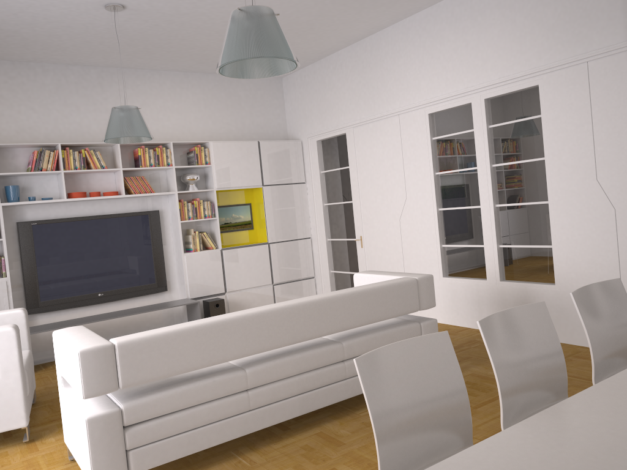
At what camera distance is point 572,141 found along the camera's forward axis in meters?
4.72

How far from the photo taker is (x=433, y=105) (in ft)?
19.6

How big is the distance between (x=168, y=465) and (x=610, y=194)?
3.94m

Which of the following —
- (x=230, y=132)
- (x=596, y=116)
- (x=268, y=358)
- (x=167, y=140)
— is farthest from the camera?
(x=230, y=132)

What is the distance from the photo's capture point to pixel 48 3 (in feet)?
15.9

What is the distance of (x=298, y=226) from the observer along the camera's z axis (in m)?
8.07

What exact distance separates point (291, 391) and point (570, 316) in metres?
2.85

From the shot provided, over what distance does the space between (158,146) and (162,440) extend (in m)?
4.75

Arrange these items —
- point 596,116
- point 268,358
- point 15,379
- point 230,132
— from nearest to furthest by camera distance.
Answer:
1. point 268,358
2. point 15,379
3. point 596,116
4. point 230,132

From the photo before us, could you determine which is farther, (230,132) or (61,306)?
(230,132)

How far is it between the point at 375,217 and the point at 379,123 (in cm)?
119

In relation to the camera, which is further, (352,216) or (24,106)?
(352,216)

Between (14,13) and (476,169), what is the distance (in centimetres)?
470

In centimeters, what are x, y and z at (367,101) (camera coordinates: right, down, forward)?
(68, -155, 687)

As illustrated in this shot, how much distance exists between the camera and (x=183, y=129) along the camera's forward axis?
24.7 feet

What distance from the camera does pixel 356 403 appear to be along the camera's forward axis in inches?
157

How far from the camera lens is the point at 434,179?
608 centimetres

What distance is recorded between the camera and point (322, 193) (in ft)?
25.9

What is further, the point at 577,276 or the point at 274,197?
the point at 274,197

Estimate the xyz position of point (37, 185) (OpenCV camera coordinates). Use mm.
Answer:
(-3254, -453, 6389)

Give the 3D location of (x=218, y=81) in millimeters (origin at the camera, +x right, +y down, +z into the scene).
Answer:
(-1375, -2059, 7837)

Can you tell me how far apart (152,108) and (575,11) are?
5142 mm

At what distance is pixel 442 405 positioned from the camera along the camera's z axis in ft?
6.70
